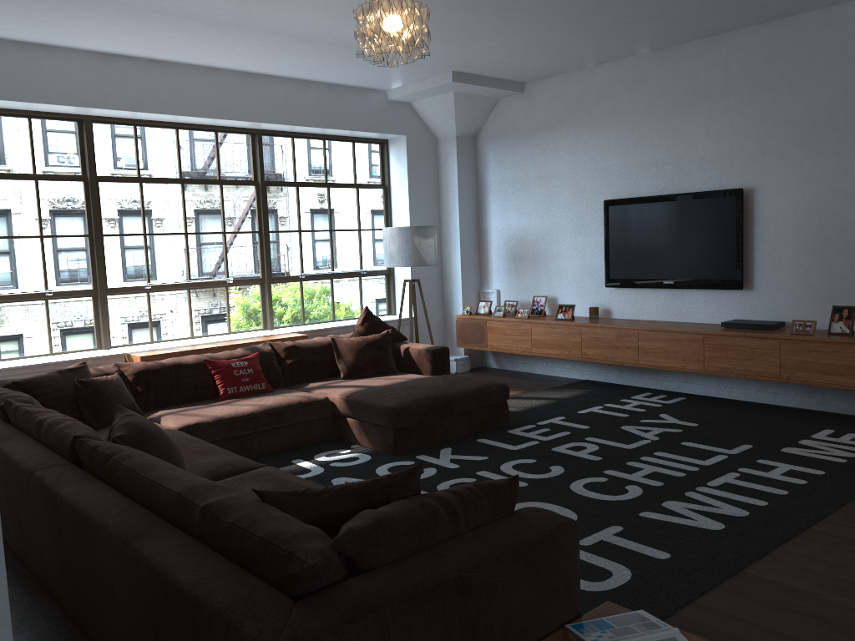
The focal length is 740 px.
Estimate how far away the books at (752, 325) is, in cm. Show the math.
Opposite edges: (720, 323), (784, 326)
Real size ≈ 50.5 cm
Size in the image = √((784 - 720)² + (326 - 323)²) = 64 px
Depth = focal length · real size / size in the image = 740 · 50.5 / 64 = 583.9 cm
